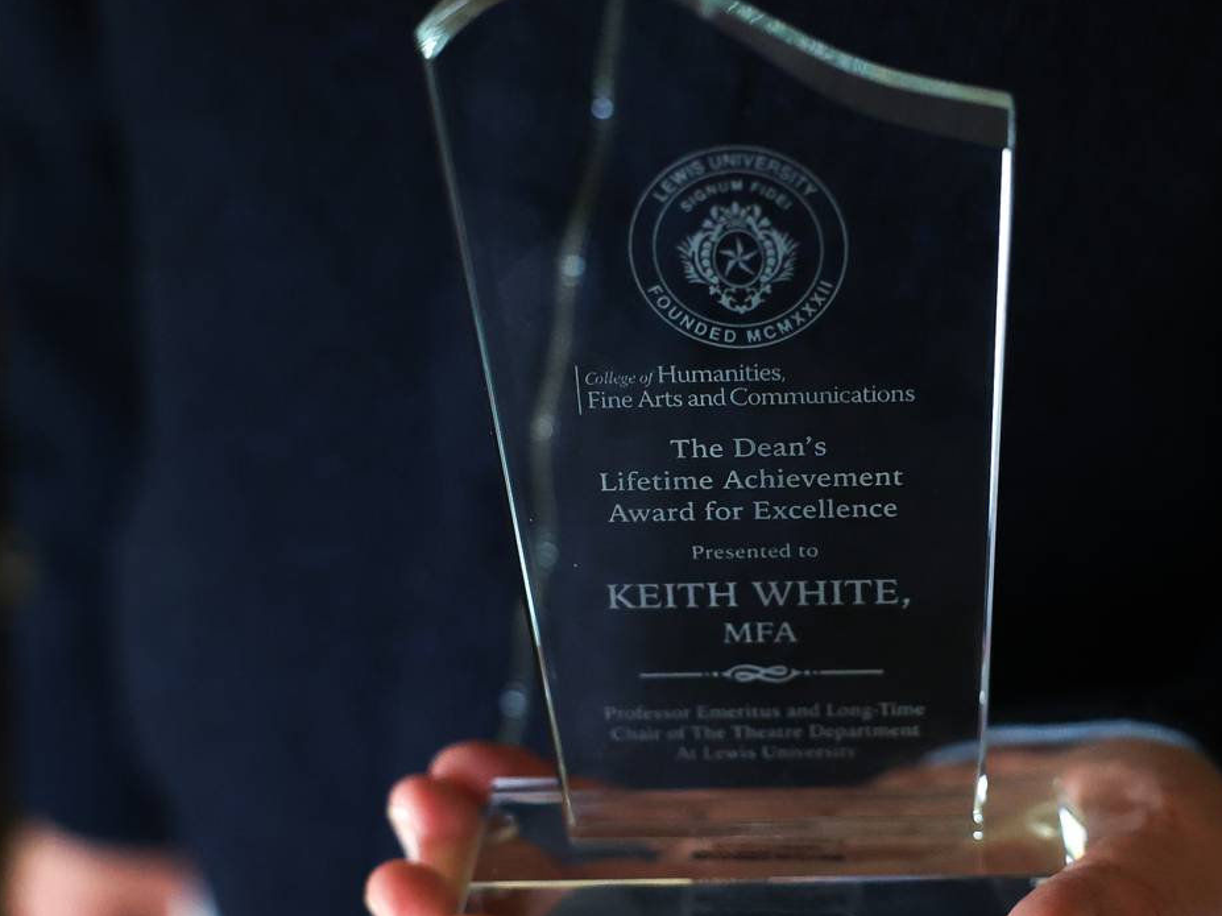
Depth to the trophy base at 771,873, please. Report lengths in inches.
14.1 in.
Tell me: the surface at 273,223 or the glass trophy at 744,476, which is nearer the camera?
The glass trophy at 744,476.
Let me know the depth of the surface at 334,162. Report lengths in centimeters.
41.5 cm.
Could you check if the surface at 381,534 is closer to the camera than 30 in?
Yes.
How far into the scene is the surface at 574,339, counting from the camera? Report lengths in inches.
13.1 in.
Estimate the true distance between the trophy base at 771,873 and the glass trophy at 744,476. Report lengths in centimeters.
7.0 cm.
